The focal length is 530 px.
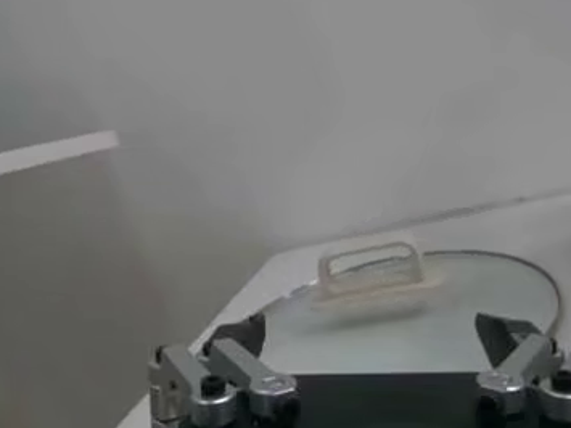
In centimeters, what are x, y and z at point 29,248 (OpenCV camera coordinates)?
(-41.6, 5.6, 91.6)

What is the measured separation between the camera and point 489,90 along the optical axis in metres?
0.644

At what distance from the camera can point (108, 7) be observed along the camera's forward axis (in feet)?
2.516

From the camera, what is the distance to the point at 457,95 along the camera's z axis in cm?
65.7

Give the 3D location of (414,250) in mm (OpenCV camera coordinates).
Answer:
(105, 29, 423)

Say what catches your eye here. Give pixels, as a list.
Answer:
- glass lid (380,275)

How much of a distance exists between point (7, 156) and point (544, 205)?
22.46 inches

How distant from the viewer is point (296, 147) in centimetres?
73.8

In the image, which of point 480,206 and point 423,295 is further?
point 480,206

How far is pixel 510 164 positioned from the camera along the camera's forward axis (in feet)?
2.164

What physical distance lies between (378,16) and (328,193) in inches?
9.57

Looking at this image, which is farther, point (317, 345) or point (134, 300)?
point (134, 300)

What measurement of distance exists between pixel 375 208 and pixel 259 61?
25.4 centimetres

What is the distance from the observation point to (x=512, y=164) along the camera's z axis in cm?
65.9

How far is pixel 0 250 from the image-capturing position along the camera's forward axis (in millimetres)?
935

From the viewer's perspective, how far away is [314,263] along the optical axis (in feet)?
2.214

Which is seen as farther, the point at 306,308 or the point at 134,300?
the point at 134,300

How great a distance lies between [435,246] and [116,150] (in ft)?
1.632
